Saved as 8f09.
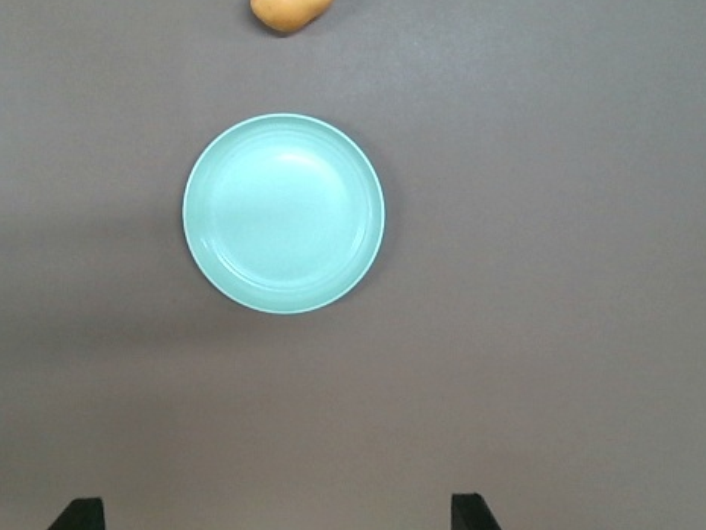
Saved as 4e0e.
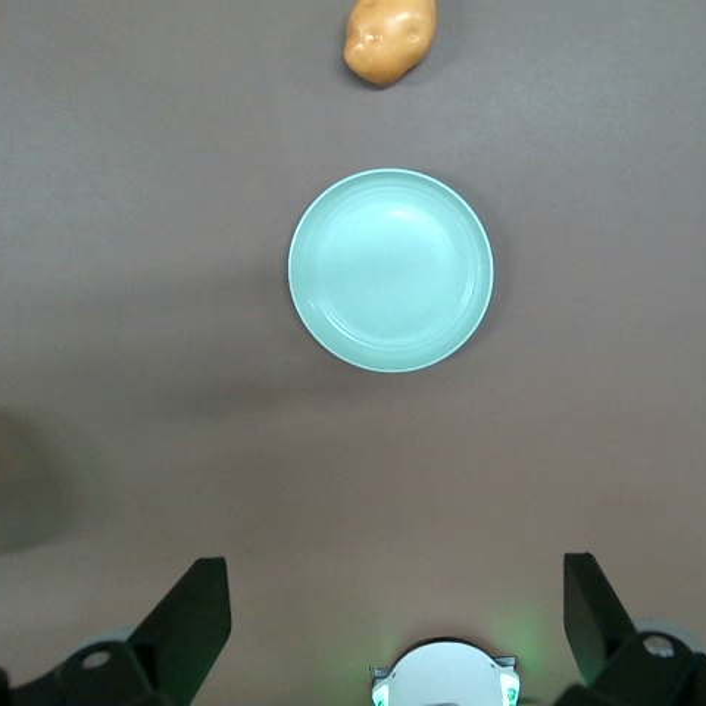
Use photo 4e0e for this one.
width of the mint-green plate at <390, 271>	7.9 inches
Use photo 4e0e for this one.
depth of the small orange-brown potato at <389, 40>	18.2 inches
